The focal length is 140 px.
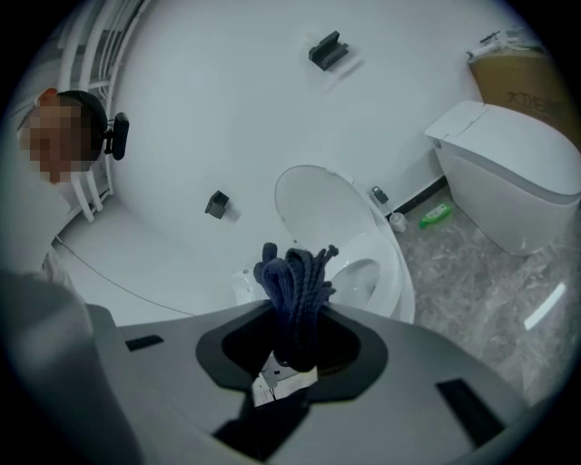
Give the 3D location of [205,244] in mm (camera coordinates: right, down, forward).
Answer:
(-967, 126, 1357)

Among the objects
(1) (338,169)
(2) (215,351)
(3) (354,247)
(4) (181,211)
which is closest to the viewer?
(2) (215,351)

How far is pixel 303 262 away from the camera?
10.0 cm

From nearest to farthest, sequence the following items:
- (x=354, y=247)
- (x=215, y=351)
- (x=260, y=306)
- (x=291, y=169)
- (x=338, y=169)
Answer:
1. (x=215, y=351)
2. (x=260, y=306)
3. (x=291, y=169)
4. (x=354, y=247)
5. (x=338, y=169)

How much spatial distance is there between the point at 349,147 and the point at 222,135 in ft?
2.407

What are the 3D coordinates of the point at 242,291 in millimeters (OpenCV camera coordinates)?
(-479, 555, 1196)

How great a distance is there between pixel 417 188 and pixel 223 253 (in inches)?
72.00

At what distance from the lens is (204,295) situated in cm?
140.7

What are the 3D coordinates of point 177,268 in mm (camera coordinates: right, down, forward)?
(-1408, 425, 1345)

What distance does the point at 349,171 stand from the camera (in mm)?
732

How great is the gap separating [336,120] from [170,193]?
1397 mm

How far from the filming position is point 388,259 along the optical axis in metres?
0.409

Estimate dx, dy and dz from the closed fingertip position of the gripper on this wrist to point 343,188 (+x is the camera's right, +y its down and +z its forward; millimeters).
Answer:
(197, -223, 383)

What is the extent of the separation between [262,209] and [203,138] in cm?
62.3

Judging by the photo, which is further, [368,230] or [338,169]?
[338,169]

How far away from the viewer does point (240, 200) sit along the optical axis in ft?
3.127

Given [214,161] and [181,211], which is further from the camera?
[181,211]

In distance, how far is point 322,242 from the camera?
2.131 feet

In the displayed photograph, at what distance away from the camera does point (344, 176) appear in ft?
1.577

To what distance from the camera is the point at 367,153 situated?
2.125 ft

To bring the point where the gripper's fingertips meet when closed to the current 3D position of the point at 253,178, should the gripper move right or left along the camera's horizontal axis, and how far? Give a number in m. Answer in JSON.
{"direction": "left", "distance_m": 0.250}

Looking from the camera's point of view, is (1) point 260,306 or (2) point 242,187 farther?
(2) point 242,187

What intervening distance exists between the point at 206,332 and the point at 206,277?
74.41 inches

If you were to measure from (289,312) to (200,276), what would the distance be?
1877 mm

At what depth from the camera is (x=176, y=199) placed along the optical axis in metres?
0.992

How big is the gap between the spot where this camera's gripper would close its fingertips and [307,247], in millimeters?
584

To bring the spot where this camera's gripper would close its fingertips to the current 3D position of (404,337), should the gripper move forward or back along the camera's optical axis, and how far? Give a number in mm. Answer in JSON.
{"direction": "back", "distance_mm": 63}
